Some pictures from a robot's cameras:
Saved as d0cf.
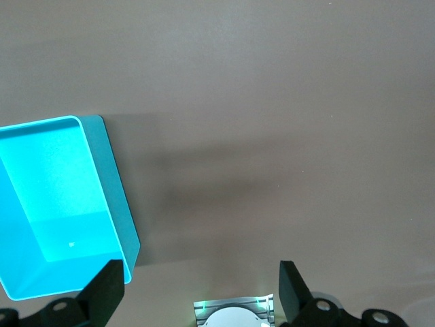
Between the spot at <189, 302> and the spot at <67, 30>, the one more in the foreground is the spot at <67, 30>.
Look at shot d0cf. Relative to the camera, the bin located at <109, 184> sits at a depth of 46.1 cm.
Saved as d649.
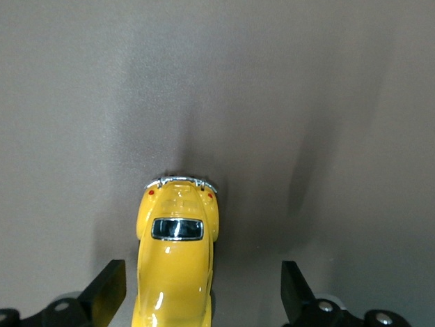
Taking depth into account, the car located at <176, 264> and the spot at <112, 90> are 9.9 cm apart.
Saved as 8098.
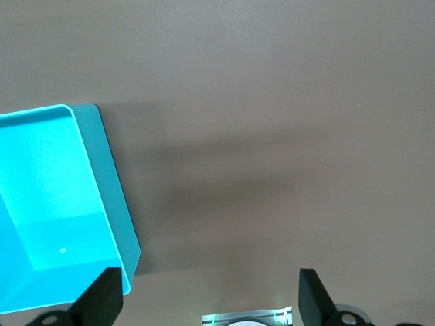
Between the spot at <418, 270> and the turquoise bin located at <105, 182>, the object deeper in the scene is the spot at <418, 270>.
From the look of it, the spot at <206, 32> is 47.1 cm from the camera.
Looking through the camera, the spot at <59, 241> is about 59.2 cm away.
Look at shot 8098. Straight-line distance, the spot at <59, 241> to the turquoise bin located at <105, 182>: 21.5 cm.
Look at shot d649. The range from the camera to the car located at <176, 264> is 12.8 cm.
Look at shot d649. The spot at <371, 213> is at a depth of 17.5 cm.
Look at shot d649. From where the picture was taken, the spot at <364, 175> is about 17.1 cm away.
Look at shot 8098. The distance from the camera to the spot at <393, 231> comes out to 57.3 cm.
